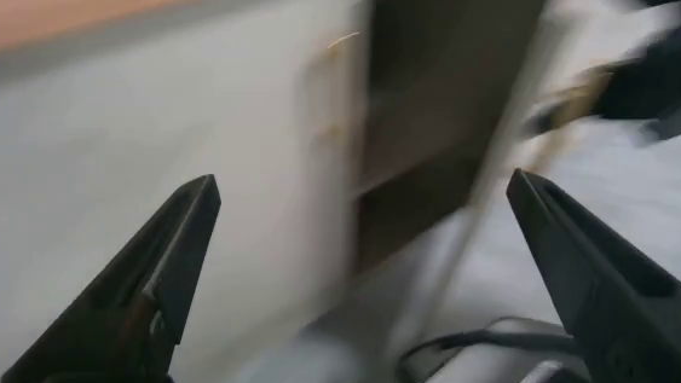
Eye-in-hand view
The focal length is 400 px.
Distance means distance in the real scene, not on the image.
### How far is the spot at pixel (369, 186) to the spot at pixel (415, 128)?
about 9.5 cm

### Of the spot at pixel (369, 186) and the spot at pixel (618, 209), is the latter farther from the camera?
yep

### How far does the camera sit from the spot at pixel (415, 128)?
about 48.9 cm

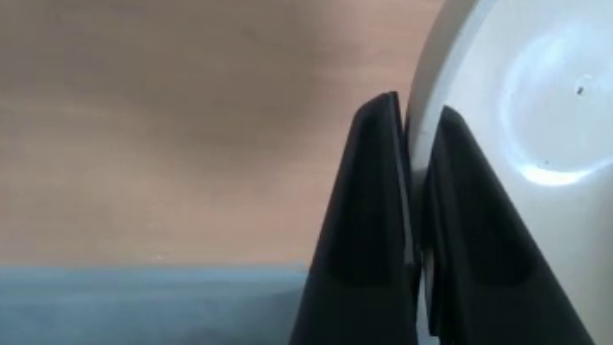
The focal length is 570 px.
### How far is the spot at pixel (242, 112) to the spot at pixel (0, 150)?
about 8.7 cm

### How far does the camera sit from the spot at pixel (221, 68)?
about 24.1 cm

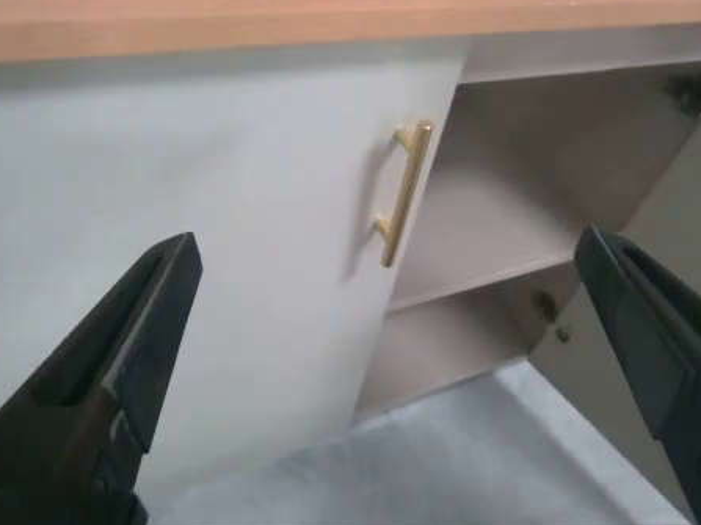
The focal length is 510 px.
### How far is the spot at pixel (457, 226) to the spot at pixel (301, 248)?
about 37.8 cm

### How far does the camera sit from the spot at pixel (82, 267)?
about 30.4 cm

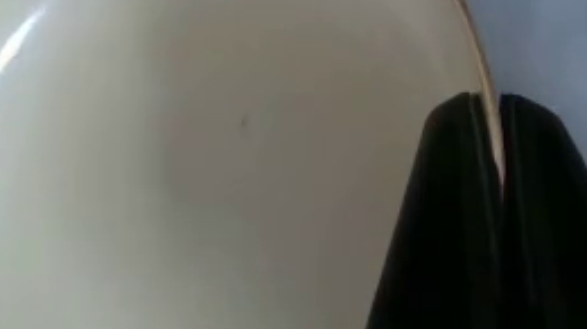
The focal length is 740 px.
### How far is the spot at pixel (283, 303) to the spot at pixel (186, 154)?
about 4.4 cm

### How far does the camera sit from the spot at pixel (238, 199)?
about 18.7 cm

